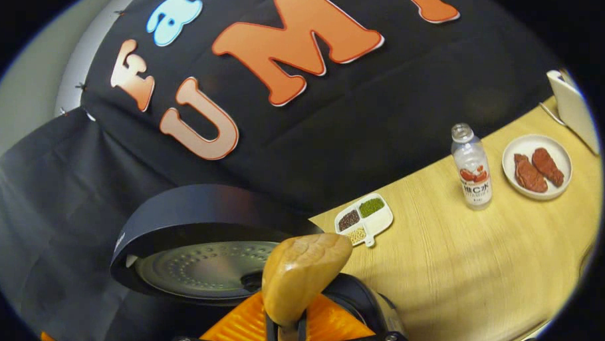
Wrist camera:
Comparing how far the spot at x=349, y=80 and the spot at x=240, y=328 are from the camera, the nearer is the spot at x=240, y=328.
In the comparison between the spot at x=107, y=186 and the spot at x=375, y=225, the closer to the camera is the spot at x=375, y=225.
The image puts the spot at x=419, y=262 at a depth of 0.330 meters.
The spot at x=451, y=138 lies at roughly 0.498 meters from the camera.
From where the picture was taken, the spot at x=399, y=168 is about 0.605 meters away.
The distance of the spot at x=399, y=168 from the spot at x=419, y=262 is about 0.347 meters.
